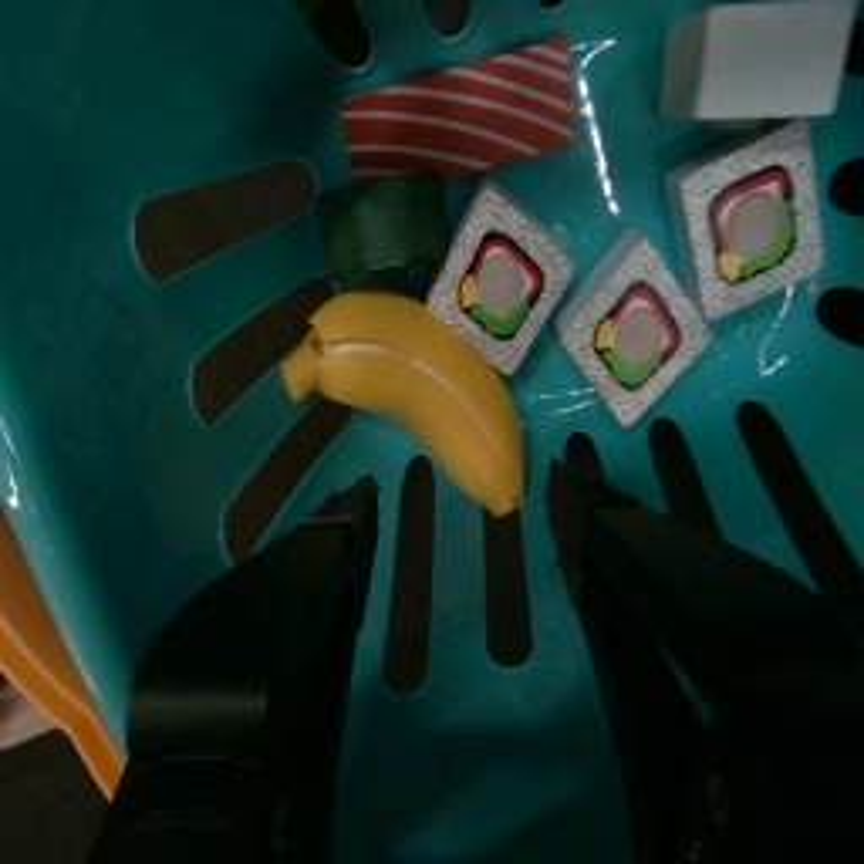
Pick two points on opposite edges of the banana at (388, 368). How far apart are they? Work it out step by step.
Physical size ≈ 8.2 cm
Opposite edges: (312, 325), (520, 444)
Size in pixels = √((520 - 312)² + (444 - 325)²) = 240 px
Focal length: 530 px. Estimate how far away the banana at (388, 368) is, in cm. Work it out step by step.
Distance from the camera = focal length × physical size / size in pixels = 530 × 8.2 / 240 = 18.1 cm
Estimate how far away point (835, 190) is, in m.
0.177
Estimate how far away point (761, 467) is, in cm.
19.0
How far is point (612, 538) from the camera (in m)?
0.103
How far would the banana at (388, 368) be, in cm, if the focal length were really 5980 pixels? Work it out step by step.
Distance from the camera = focal length × physical size / size in pixels = 5980 × 8.2 / 240 = 204.3 cm
